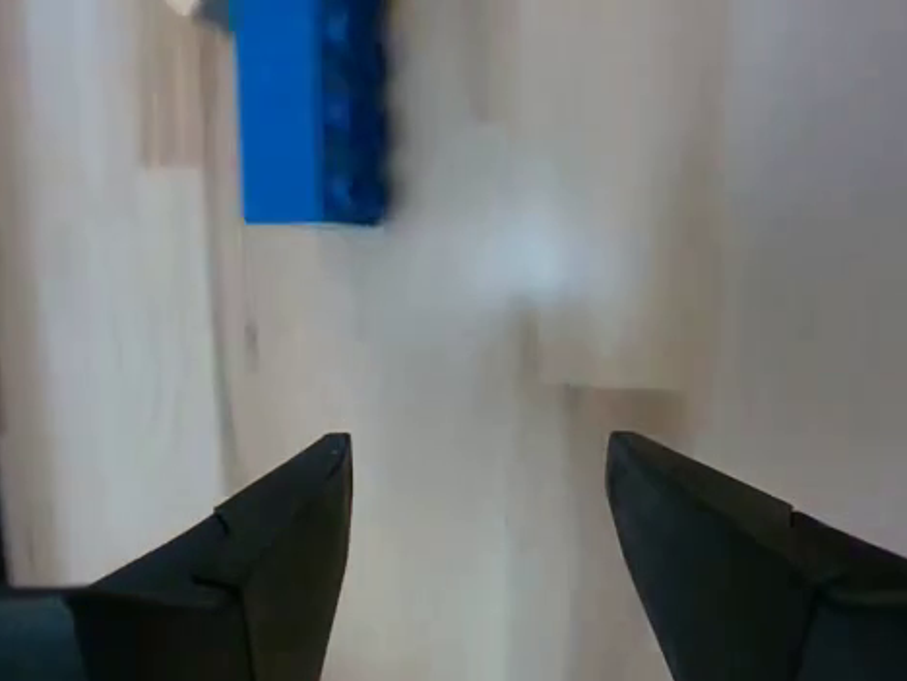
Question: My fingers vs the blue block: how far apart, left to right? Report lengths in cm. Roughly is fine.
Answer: Probably 3 cm to the left.

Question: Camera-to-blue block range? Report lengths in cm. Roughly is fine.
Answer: About 13 cm.

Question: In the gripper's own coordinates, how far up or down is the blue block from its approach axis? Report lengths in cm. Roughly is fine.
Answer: Estimate: 6 cm up.

